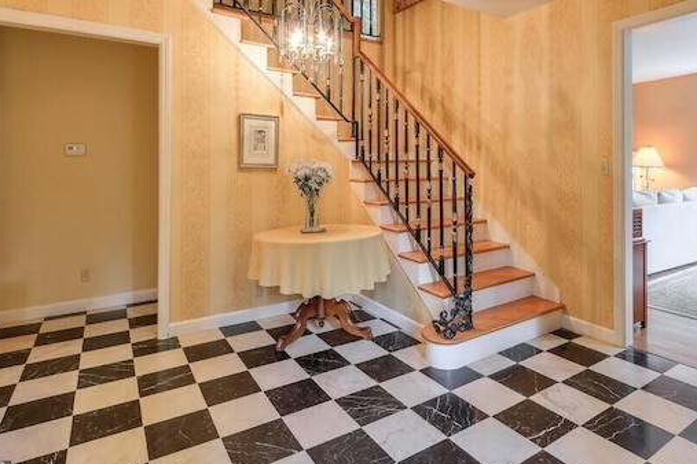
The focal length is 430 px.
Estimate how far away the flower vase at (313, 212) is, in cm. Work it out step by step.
Endpoints: (313, 191), (313, 233)
Physical size ≈ 31.6 cm
Size in pixels = 233 - 191 = 42 px
Depth = focal length · physical size / size in pixels = 430 · 31.6 / 42 = 323.5 cm
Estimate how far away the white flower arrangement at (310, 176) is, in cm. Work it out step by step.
Endpoints: (287, 172), (333, 172)
Physical size ≈ 33.3 cm
Size in pixels = 333 - 287 = 46 px
Depth = focal length · physical size / size in pixels = 430 · 33.3 / 46 = 311.3 cm
